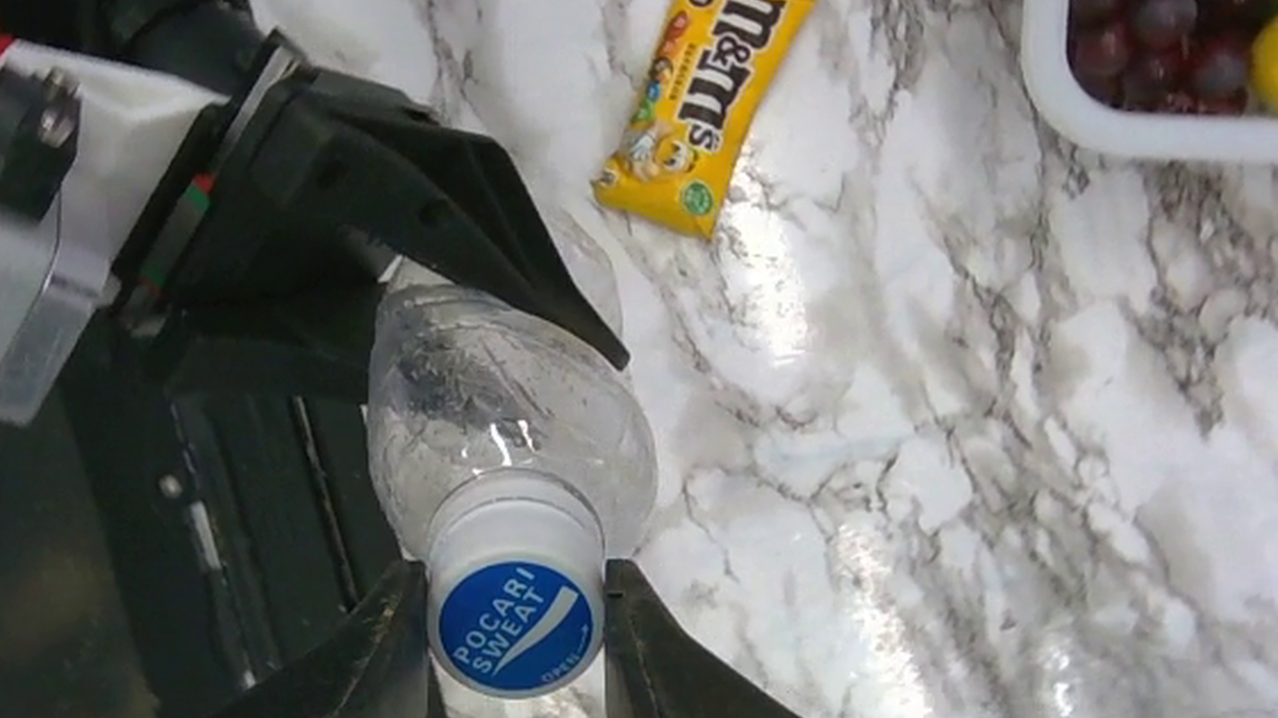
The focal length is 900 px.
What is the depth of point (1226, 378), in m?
0.390
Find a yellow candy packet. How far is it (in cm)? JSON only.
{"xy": [740, 7], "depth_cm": 40.1}
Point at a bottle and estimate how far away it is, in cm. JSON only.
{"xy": [512, 455], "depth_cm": 15.4}
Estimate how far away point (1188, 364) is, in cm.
39.2
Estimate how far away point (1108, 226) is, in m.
0.395
